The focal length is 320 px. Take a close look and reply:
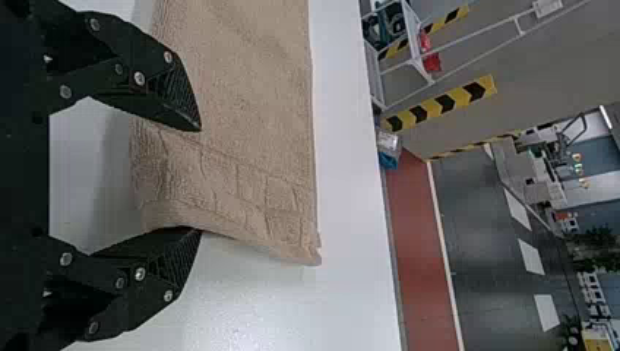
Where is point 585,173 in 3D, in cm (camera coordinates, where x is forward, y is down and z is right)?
(1174.9, -3.2, 1011.6)

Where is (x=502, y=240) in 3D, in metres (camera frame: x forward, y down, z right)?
(4.727, 0.996, 2.810)

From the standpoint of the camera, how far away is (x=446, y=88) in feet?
6.94

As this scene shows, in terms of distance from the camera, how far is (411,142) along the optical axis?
258.9cm

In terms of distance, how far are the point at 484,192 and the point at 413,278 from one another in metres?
3.16

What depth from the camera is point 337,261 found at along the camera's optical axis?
0.31m

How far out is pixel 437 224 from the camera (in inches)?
112.03

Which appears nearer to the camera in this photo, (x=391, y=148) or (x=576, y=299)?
(x=391, y=148)

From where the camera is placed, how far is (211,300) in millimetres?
205

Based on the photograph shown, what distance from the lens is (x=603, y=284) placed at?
11.46 metres

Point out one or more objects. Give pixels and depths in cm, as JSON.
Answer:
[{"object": "towel", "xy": [242, 176], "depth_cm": 24.7}]

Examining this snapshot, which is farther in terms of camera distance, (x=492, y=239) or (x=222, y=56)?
(x=492, y=239)

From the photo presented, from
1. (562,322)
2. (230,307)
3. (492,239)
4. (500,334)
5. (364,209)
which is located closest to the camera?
(230,307)

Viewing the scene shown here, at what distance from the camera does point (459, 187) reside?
371.3 centimetres

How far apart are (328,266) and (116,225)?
184 mm

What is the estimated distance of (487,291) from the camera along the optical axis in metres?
3.44

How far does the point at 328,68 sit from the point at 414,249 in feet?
7.11

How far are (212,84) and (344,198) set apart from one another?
7.14 inches
